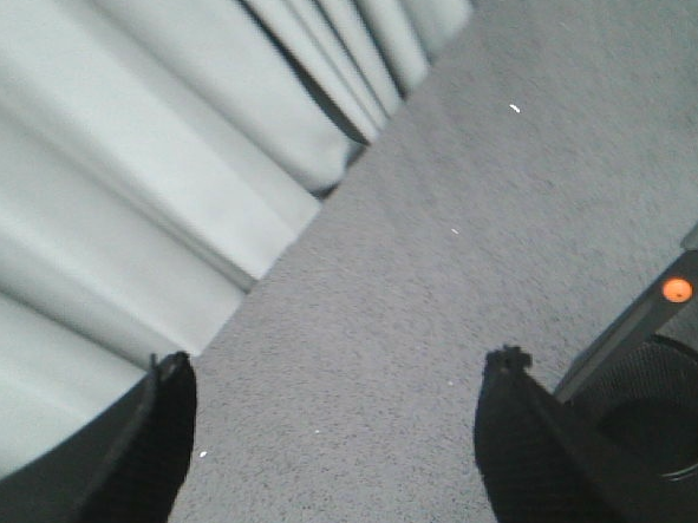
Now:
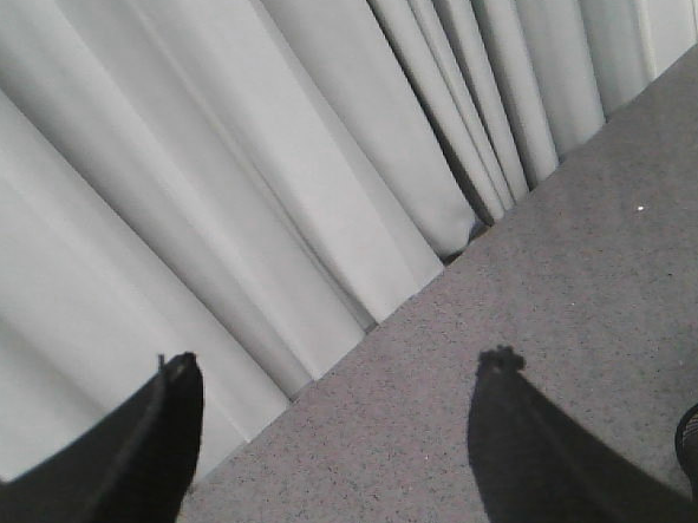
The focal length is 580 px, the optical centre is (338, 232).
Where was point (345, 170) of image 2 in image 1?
[171, 121]
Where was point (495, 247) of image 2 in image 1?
[371, 174]
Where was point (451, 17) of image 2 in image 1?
out of view
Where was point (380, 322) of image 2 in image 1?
[259, 279]
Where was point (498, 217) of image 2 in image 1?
[372, 137]
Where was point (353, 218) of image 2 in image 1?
[197, 175]
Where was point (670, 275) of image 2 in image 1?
[550, 184]
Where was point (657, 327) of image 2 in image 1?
[540, 246]
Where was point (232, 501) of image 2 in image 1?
hidden
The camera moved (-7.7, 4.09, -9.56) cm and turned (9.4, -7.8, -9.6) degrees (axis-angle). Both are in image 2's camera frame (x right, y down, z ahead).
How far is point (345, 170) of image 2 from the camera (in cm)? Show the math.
In image 1: (171, 121)
Lens distortion: small
With the camera's turn undone = (171, 121) rotated by (-9.4, 7.8, 9.6) degrees = (268, 200)
Shift in x = 268 - 345 = -77 px
Pixels from centre = 268 - 338 = -70 px
Depth = (focal length * move right - pixels from centre * move ahead) / shift = (580 * (-7.7) - (-70) * (-9.56)) / (-77) = (-4466 - 669.2) / (-77) = -5135.2 / (-77) = 66.7 cm
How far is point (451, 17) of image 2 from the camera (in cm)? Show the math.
In image 1: out of view, so can't triangulate
Depth by eye: about 73.4 cm
